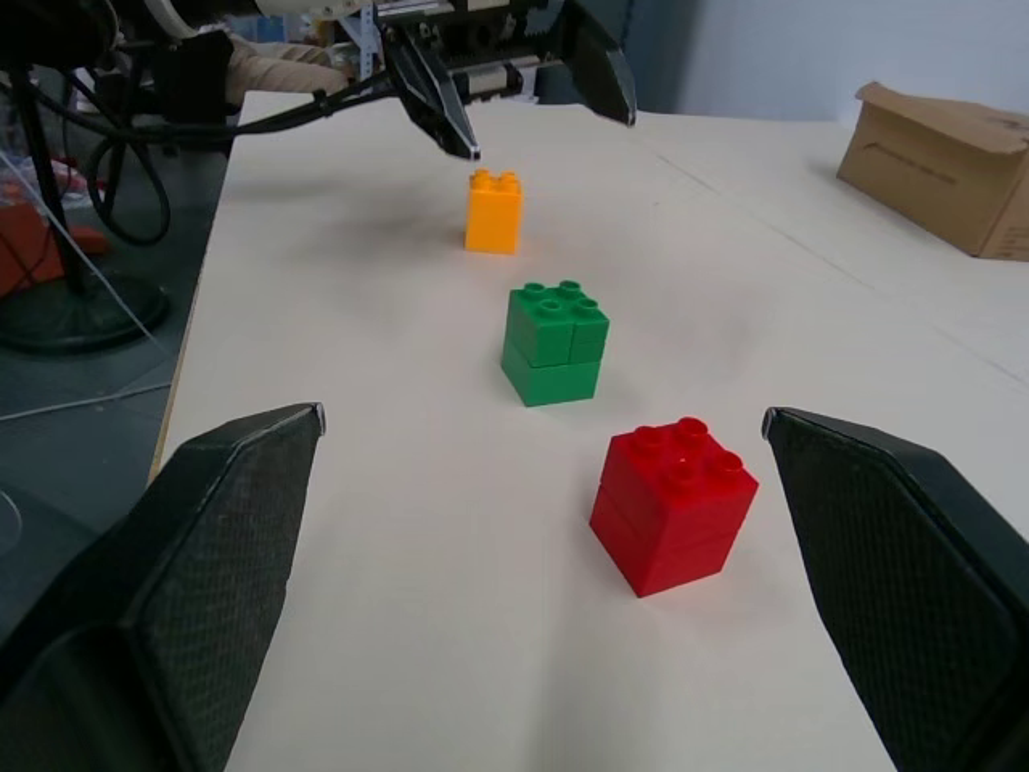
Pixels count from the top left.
Q: The yellow-orange cube at pixel 494,211: how wide? (Unit: centimetres) Round it. Just the number.
A: 3
Q: Find the depth of the yellow-orange cube at pixel 494,211. (Unit: centimetres) Round it. Just the number.
A: 36
Q: Please estimate the real-world length of the yellow-orange cube at pixel 494,211, taking its longest visible dimension. (Unit: centimetres) Round it. Just the number.
A: 4
